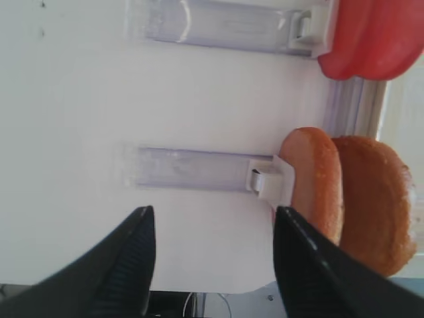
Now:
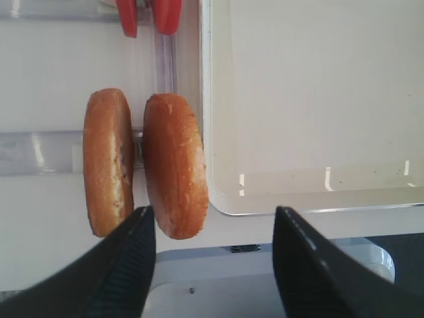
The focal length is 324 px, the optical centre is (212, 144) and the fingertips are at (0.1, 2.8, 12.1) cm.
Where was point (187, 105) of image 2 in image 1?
[396, 154]
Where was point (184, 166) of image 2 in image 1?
[403, 219]
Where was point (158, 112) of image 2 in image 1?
[362, 158]
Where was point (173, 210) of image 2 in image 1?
[374, 254]
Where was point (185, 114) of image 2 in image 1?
[399, 166]
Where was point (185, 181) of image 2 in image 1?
[401, 232]
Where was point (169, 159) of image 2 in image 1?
[381, 207]
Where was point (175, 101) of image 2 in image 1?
[385, 149]
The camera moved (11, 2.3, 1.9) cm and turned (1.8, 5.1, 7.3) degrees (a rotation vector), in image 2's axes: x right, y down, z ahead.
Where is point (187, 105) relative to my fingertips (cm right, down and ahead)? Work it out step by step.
Match in image 1: (396, 154)
Lens distortion: small
Corrected for the turn = (396, 154) rotated by (-1.8, -5.1, -7.3) degrees = (360, 143)
Disparity in x = 360 - 187 = 173 px
Pixels from centre = 360 - 212 = 148 px
Depth = (focal length * move right - pixels from centre * move ahead) / disparity = (324 * 11 - 148 * 1.9) / 173 = (3564 - 281.2) / 173 = 3282.8 / 173 = 19.0 cm
Right of the camera = (x - centre x) * depth / focal length = (187 - 212) * 19.0 / 324 = -1.5 cm
Down from the camera = (y - centre y) * depth / focal length = (105 - 144) * 19.0 / 324 = -2.3 cm
Offset = (right, down, depth) - fingertips = (-1.5, -2.3, 19.0) - (0.1, 2.8, 12.1) = (-1.6, -5.1, 6.9) cm
Between the fingers? no
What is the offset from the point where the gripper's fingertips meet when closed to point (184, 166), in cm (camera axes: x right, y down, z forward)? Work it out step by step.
Match in image 1: (403, 219)
Lens distortion: small
Corrected for the turn = (403, 219) rotated by (-1.8, -5.1, -7.3) degrees = (375, 204)
Disparity in x = 375 - 184 = 191 px
Pixels from centre = 375 - 212 = 163 px
Depth = (focal length * move right - pixels from centre * move ahead) / disparity = (324 * 11 - 163 * 1.9) / 191 = (3564 - 309.7) / 191 = 3254.3 / 191 = 17.0 cm
Right of the camera = (x - centre x) * depth / focal length = (184 - 212) * 17.0 / 324 = -1.5 cm
Down from the camera = (y - centre y) * depth / focal length = (166 - 144) * 17.0 / 324 = 1.2 cm
Offset = (right, down, depth) - fingertips = (-1.5, 1.2, 17.0) - (0.1, 2.8, 12.1) = (-1.6, -1.6, 4.9) cm
Between the fingers? no
